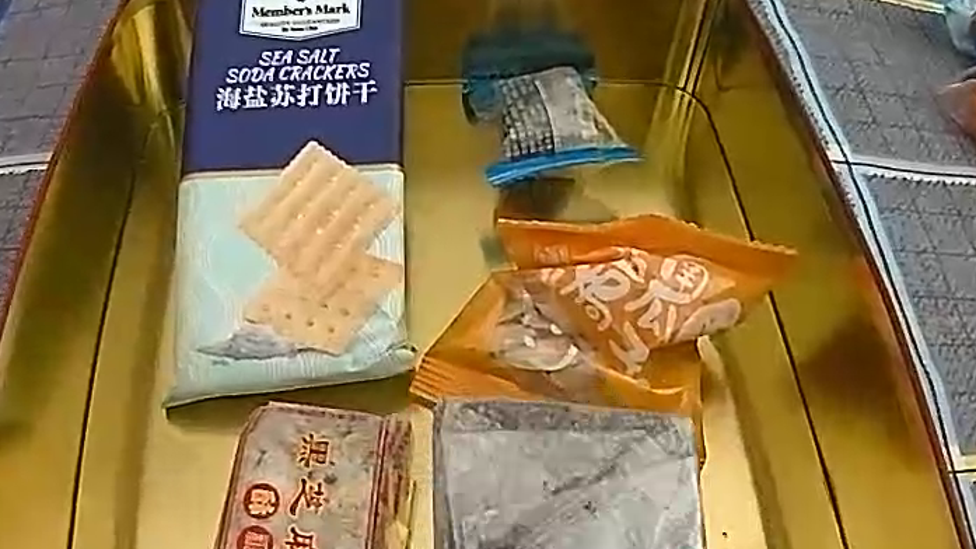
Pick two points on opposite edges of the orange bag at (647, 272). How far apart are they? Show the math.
Actual size ≈ 3.2 cm
Edge pixels: (645, 214), (651, 357)
Apparent size = √((651 - 645)² + (357 - 214)²) = 143 px
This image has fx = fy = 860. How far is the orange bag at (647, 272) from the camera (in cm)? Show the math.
Depth = focal length × actual size / apparent size = 860 × 3.2 / 143 = 19.2 cm
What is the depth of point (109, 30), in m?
0.19
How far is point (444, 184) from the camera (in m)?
0.24
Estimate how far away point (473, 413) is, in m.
0.11
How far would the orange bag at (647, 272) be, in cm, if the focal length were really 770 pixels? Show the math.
Depth = focal length × actual size / apparent size = 770 × 3.2 / 143 = 17.2 cm
